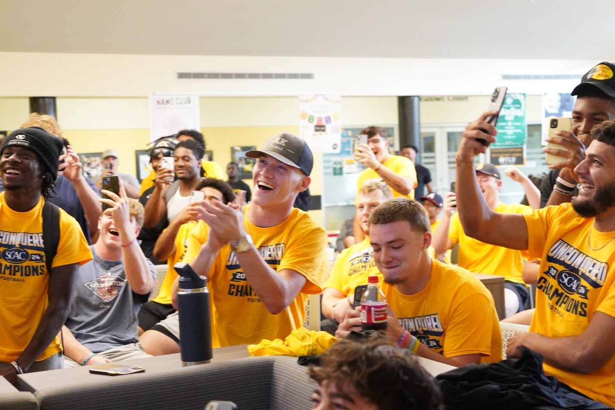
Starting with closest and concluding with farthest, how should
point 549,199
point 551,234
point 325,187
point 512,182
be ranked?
point 551,234, point 549,199, point 325,187, point 512,182

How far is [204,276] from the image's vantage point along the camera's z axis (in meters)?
2.75

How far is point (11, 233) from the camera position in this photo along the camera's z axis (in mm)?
3011

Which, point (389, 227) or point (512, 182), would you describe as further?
point (512, 182)

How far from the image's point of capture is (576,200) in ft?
7.54

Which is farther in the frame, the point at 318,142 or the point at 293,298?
the point at 318,142

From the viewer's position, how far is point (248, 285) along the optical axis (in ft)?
9.35

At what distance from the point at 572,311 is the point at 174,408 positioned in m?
1.19

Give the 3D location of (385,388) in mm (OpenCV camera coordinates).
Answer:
(156, 366, 1559)

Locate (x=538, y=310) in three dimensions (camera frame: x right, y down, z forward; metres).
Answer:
(0.71, 0.33, 2.40)

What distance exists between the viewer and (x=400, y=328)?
229 centimetres

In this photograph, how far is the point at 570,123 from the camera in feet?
9.29

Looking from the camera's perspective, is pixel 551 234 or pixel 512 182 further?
pixel 512 182

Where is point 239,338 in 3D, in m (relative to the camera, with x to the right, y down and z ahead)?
(-0.25, 0.49, 2.89)

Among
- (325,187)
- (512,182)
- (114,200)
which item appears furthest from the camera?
(512,182)

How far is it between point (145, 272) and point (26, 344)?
3.27 feet

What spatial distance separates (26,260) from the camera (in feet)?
9.84

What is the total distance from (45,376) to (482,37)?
8.79 m

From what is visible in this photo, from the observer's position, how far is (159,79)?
9.11 metres

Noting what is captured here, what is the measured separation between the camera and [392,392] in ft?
5.12

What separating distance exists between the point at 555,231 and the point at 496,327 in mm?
376

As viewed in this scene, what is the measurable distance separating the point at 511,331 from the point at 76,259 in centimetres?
168

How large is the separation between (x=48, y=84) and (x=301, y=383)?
718 centimetres
